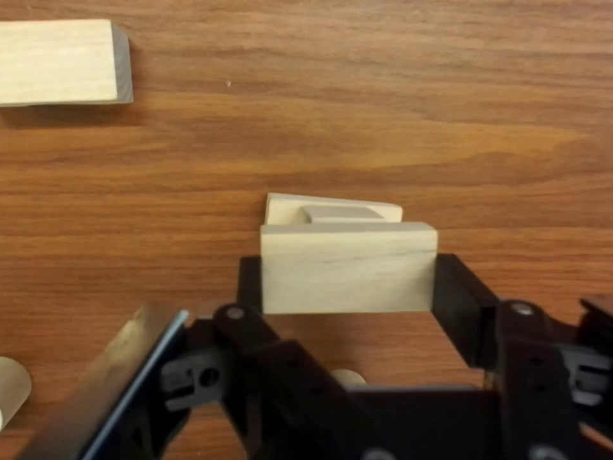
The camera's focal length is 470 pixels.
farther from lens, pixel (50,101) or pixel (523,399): pixel (50,101)
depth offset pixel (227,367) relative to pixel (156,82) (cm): -8.9
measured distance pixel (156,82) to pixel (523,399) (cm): 18.4
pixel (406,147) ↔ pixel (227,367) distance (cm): 14.6
